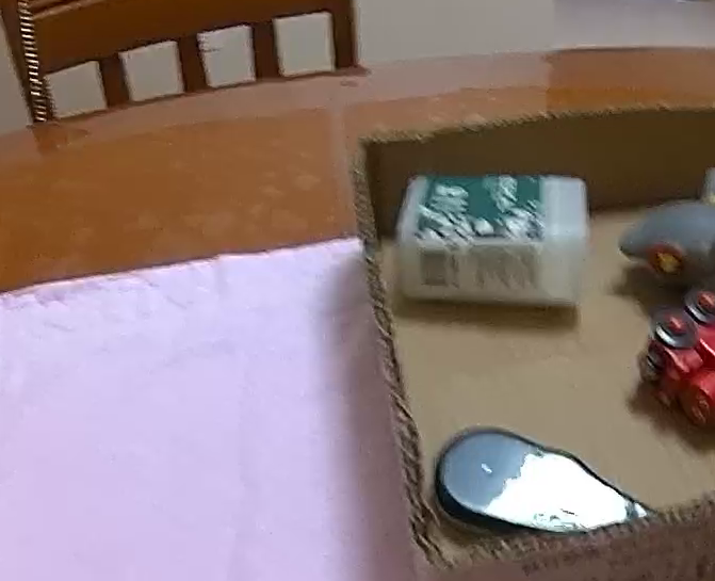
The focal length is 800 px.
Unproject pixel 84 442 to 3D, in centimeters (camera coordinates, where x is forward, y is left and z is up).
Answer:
(33.9, 12.4, -6.5)

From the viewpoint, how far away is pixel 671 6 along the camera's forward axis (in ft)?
9.679

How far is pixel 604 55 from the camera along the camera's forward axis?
2.053 ft

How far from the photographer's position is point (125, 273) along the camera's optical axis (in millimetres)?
434

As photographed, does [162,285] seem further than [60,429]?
Yes

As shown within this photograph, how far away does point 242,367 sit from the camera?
36.4cm

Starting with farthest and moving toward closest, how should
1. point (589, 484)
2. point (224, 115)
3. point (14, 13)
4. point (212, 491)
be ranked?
1. point (14, 13)
2. point (224, 115)
3. point (212, 491)
4. point (589, 484)

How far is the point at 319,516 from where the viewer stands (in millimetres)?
296

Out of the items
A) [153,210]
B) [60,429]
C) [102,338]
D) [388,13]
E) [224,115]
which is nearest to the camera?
[60,429]

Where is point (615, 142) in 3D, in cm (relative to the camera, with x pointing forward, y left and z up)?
(39.7, -13.3, 8.1)

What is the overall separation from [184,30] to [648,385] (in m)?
0.664

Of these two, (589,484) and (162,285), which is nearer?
(589,484)

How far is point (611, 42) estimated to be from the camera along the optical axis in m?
2.625

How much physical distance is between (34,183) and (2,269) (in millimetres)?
104

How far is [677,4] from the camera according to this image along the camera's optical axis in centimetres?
297.1

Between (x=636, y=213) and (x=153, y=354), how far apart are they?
26.4cm

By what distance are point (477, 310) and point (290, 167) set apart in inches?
7.91

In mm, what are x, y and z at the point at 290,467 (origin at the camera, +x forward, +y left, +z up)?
(316, 28, -71)

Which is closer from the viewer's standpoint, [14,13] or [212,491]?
[212,491]

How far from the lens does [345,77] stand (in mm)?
619

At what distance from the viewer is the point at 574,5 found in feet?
9.651

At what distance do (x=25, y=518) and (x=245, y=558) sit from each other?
4.11 inches

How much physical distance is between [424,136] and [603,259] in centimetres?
10.8
